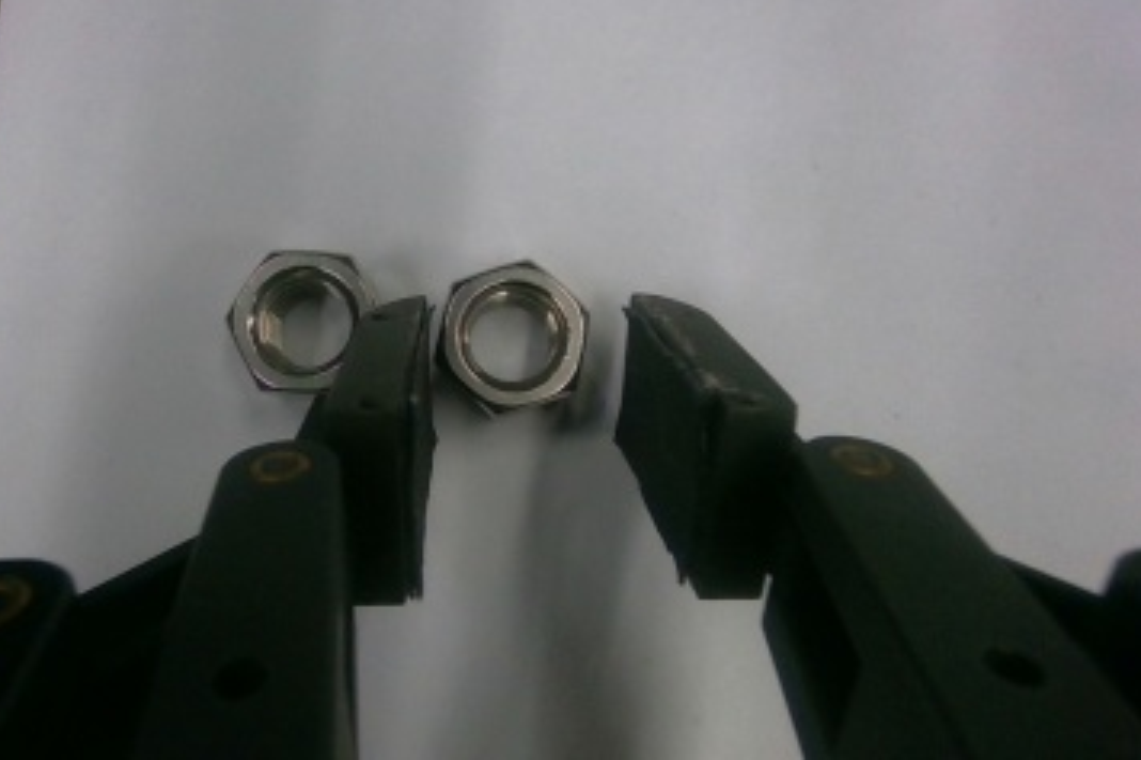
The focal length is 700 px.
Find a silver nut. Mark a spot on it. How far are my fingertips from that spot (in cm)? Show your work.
Where the fingertips would meet: pixel (534, 428), depth ~ 11.2 cm
Silver nut: pixel (520, 287), depth ~ 10.2 cm
Ahead = object depth - fingertip depth = 10.2 - 11.2 = -1.0 cm
Right of the fingertips ~ -0.3 cm
Down from the fingertips ~ -2.1 cm
Total distance = sqrt(ahead**2 + right**2 + down**2) = sqrt((-1.0)**2 + (-0.3)**2 + (-2.1)**2) = 2.3 cm
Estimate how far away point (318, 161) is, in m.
0.113
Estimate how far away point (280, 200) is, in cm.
11.2
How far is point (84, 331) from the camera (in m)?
0.110
